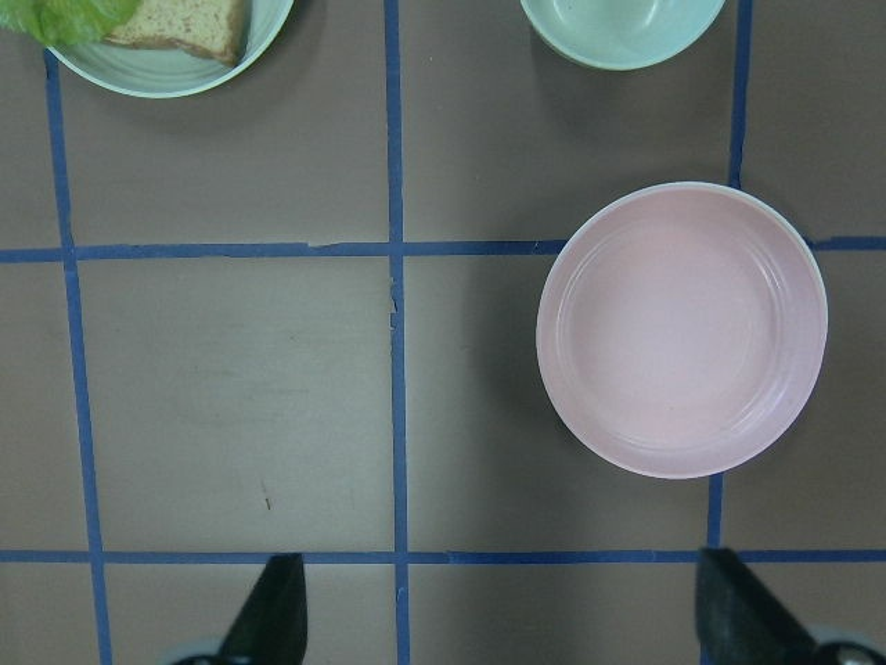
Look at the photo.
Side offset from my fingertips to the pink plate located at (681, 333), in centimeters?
I'd say 15.7 centimeters right.

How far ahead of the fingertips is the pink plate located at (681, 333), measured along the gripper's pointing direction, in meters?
Around 0.315 meters to go.

